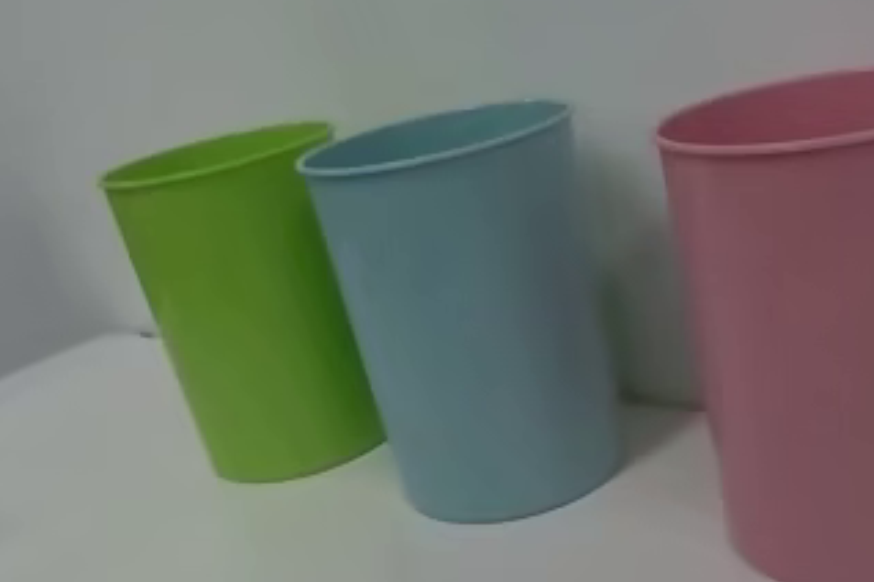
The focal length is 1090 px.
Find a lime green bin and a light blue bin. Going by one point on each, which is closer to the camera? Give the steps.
Lime green bin: pixel (234, 267), depth: about 69.8 cm
Light blue bin: pixel (468, 286), depth: about 59.0 cm
Comparison: 59.0 < 69.8
Closer: light blue bin
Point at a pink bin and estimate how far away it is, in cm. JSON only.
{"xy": [850, 281], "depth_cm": 45.1}
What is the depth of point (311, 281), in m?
0.722
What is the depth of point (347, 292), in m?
0.631
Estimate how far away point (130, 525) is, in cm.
74.0
